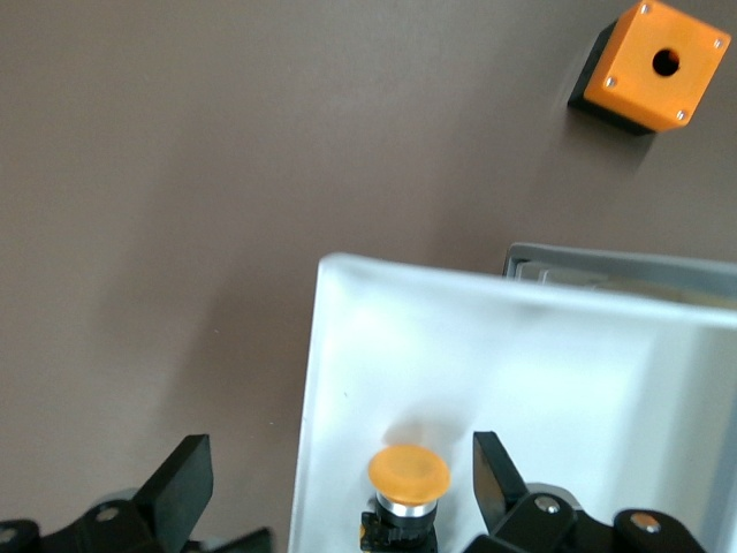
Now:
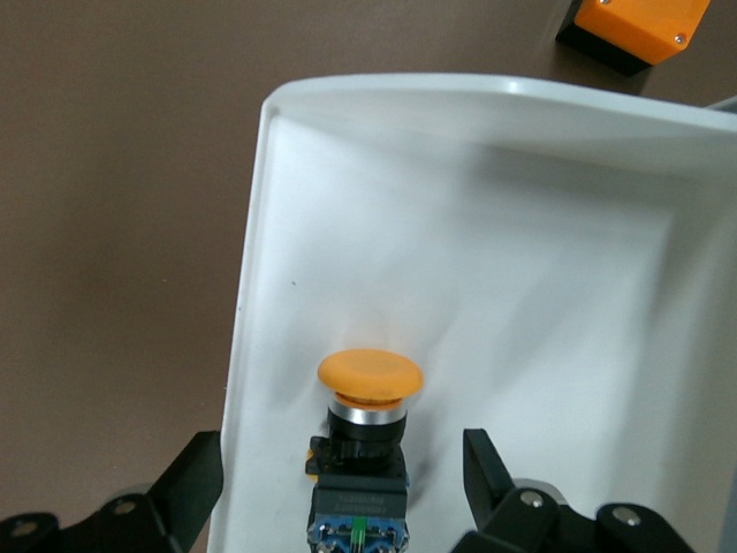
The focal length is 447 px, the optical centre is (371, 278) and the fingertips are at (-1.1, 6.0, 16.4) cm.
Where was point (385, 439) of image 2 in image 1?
[421, 526]
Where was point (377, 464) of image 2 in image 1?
[415, 543]
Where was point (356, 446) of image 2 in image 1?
[399, 532]
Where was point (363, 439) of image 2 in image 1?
[404, 527]
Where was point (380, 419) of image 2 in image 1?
[417, 513]
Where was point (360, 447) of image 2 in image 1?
[402, 533]
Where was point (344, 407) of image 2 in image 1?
[388, 501]
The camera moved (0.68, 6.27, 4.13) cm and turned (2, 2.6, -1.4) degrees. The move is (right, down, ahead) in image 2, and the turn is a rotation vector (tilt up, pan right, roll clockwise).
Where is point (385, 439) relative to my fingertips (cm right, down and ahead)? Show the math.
In image 1: (421, 526)
Lens distortion: small
With the camera's turn undone = (421, 526) rotated by (-2, -2.6, 1.4) degrees = (395, 547)
Parallax in y = 547 − 439 = 108 px
Pixels from centre = 547 − 278 = 269 px
Depth = (focal length × move down − pixels from centre × move ahead) ÷ parallax = (447 × 6.27 − 269 × 4.13) ÷ 108 = (2802.69 − 1110.97) ÷ 108 = 1691.72 ÷ 108 = 15.7 cm
Right of the camera = (x − centre x) × depth ÷ focal length = (385 − 371) × 15.7 ÷ 447 = 0.5 cm
Down from the camera = (y − centre y) × depth ÷ focal length = (439 − 278) × 15.7 ÷ 447 = 5.7 cm
From the fingertips = (right, down, depth) − fingertips = (0.5, 5.7, 15.7) − (-1.1, 6.0, 16.4) = (1.6, -0.3, -0.7) cm
Would closing now pinch that exact spot? yes
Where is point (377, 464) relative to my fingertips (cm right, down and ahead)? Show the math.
In image 1: (415, 543)
Lens distortion: small
With the camera's turn undone = (415, 543) rotated by (-2, -2.6, 1.4) degrees = (389, 564)
Parallax in y = 564 − 464 = 100 px
Pixels from centre = 564 − 278 = 286 px
Depth = (focal length × move down − pixels from centre × move ahead) ÷ parallax = (447 × 6.27 − 286 × 4.13) ÷ 100 = (2802.69 − 1181.18) ÷ 100 = 1621.51 ÷ 100 = 16.2 cm
Right of the camera = (x − centre x) × depth ÷ focal length = (377 − 371) × 16.2 ÷ 447 = 0.2 cm
Down from the camera = (y − centre y) × depth ÷ focal length = (464 − 278) × 16.2 ÷ 447 = 6.7 cm
From the fingertips = (right, down, depth) − fingertips = (0.2, 6.7, 16.2) − (-1.1, 6.0, 16.4) = (1.3, 0.7, -0.2) cm
Would closing now pinch that exact spot? yes
